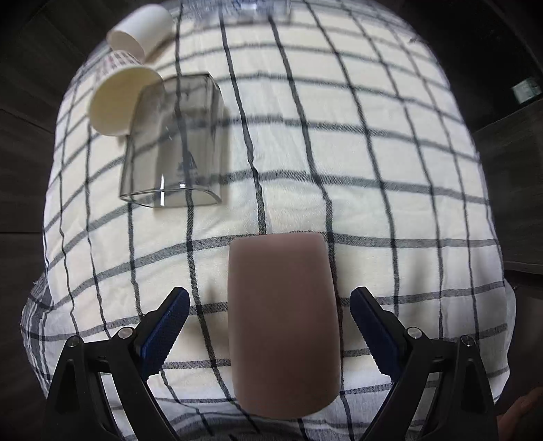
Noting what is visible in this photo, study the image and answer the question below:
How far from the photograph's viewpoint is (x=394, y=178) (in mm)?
169

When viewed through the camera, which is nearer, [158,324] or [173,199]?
[158,324]

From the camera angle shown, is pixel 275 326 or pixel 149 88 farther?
pixel 149 88

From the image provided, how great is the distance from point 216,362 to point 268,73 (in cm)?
27.9

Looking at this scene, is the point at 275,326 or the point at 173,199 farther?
the point at 173,199

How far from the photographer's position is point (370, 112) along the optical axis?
0.173 m

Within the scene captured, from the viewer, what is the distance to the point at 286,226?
0.165 m

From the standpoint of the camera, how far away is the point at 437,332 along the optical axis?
0.156 meters

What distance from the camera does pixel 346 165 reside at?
0.556ft

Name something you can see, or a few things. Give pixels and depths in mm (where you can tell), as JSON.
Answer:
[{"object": "matte brown cup", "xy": [282, 324]}, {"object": "checked cloth", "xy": [375, 169], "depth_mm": 169}, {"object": "smoky clear cup", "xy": [175, 142]}]

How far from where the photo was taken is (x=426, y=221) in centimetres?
16.7

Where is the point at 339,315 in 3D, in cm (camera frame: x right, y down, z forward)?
(5.8, 8.0, 16.1)

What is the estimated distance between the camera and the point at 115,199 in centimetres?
16.5

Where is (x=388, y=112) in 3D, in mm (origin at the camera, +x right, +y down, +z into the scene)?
(120, -112, 173)

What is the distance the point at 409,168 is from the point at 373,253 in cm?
9.3

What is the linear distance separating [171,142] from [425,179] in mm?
222

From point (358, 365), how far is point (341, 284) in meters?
0.091

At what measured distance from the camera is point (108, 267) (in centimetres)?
16.0
